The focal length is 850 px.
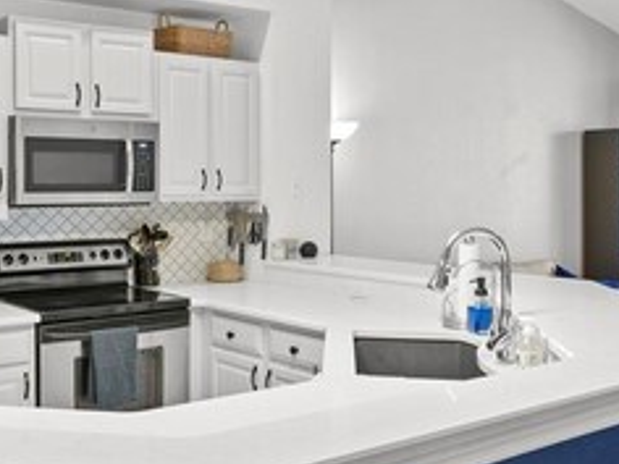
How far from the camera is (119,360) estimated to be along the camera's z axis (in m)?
3.45

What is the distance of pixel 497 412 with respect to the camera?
4.45ft

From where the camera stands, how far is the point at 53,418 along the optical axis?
1.25 meters

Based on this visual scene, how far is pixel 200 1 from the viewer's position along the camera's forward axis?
4119mm

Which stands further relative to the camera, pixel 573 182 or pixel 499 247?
pixel 573 182

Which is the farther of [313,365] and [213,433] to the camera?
[313,365]

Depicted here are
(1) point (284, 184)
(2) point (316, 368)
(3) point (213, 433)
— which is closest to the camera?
(3) point (213, 433)

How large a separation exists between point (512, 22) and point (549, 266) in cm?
191

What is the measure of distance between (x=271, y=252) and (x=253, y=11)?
4.17 ft

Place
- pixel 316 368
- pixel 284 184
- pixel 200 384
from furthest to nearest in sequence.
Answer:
pixel 284 184 > pixel 200 384 > pixel 316 368

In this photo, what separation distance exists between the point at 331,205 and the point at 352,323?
2209 millimetres

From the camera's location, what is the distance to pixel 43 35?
3.56 m

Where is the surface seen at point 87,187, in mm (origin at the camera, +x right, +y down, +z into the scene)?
(-1014, -205, 3760)

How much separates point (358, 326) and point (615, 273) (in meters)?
4.71

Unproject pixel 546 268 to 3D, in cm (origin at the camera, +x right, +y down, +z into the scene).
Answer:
(157, 23, 601)

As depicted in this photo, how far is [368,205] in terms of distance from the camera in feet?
18.8

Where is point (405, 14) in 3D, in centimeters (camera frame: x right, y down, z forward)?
(64, -151, 587)

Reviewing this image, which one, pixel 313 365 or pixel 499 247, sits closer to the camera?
pixel 499 247

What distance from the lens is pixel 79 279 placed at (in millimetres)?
4009

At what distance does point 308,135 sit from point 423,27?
188 cm

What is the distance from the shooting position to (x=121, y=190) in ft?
12.7

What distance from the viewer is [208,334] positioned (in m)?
3.80

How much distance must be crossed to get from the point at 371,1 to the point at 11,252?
308 cm
